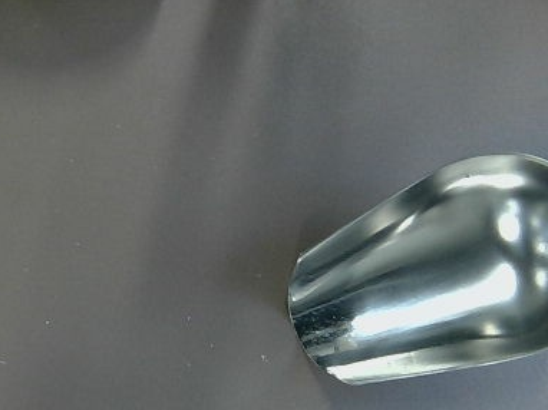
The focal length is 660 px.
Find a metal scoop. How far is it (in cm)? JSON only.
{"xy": [479, 265], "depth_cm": 32.1}
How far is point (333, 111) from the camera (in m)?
0.363
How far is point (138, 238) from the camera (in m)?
0.357
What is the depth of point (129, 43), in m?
0.372
